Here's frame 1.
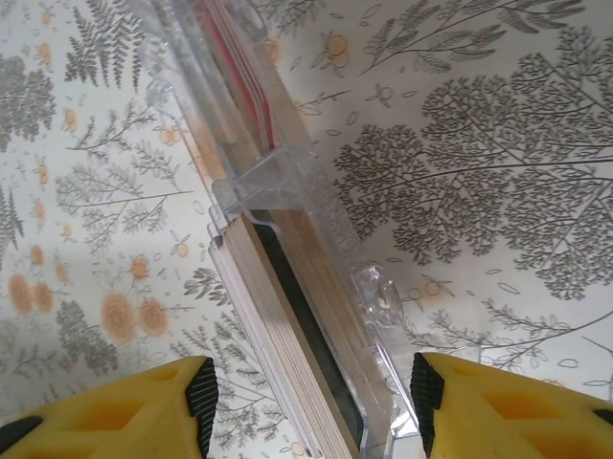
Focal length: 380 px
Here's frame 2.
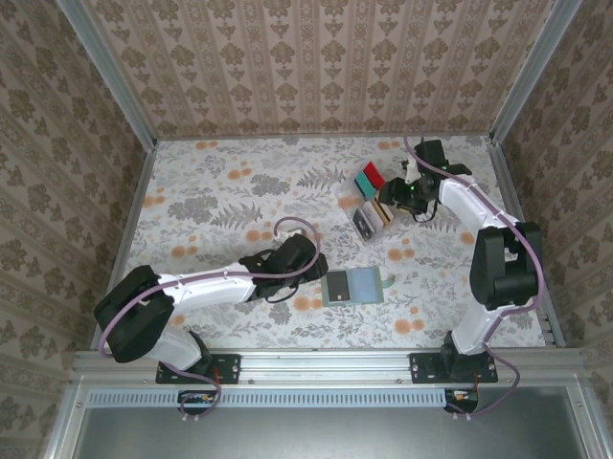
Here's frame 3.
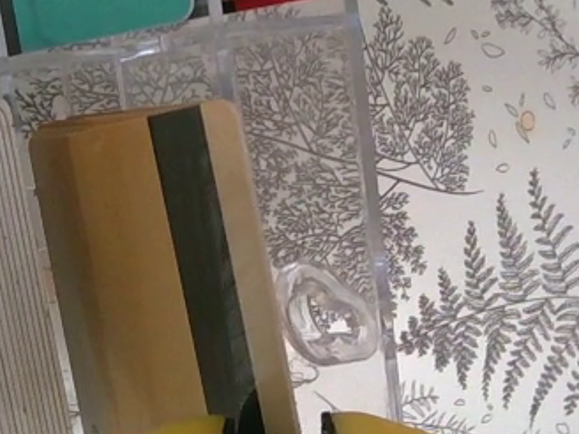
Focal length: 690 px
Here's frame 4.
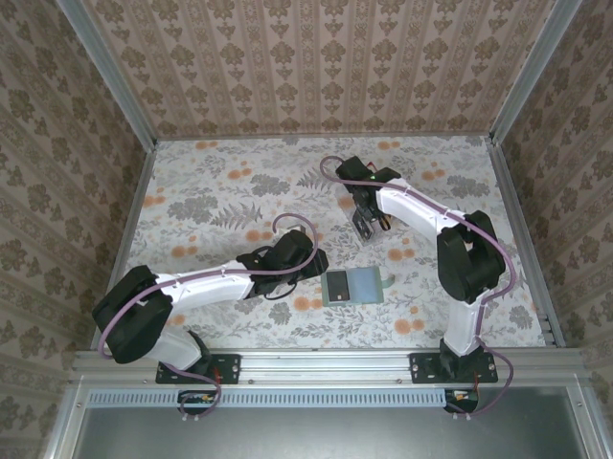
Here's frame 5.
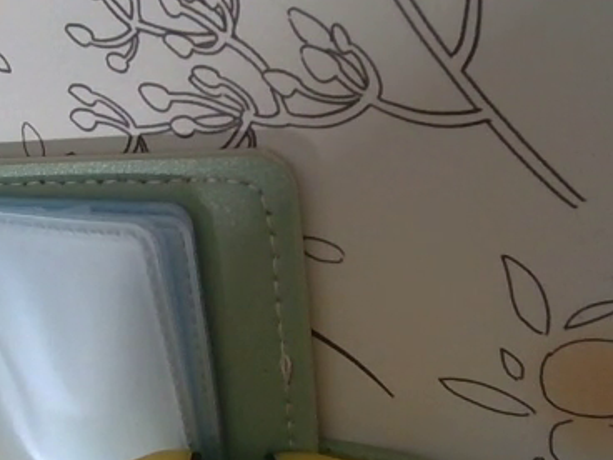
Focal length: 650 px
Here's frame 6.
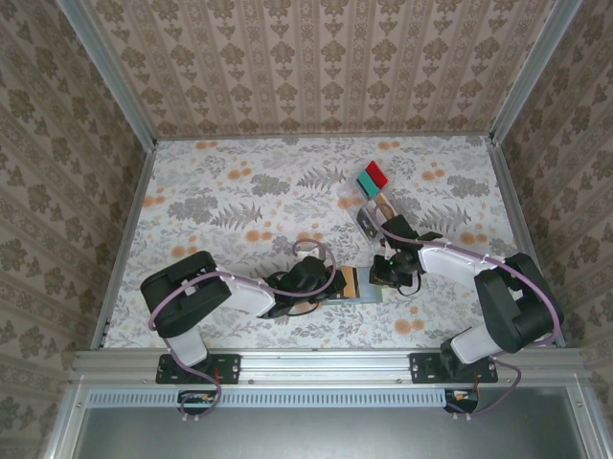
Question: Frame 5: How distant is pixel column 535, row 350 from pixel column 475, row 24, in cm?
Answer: ~3.8 cm

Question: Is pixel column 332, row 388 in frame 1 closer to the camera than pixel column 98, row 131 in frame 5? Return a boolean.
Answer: false

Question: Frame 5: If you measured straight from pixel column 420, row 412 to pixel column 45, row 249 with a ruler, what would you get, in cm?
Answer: ~5.4 cm

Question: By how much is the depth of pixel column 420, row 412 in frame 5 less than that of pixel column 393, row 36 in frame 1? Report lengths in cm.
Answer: 8.9 cm

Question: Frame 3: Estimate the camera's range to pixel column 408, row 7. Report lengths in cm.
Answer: ~22.8 cm

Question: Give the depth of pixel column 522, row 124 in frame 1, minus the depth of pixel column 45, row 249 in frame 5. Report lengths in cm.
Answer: 7.1 cm

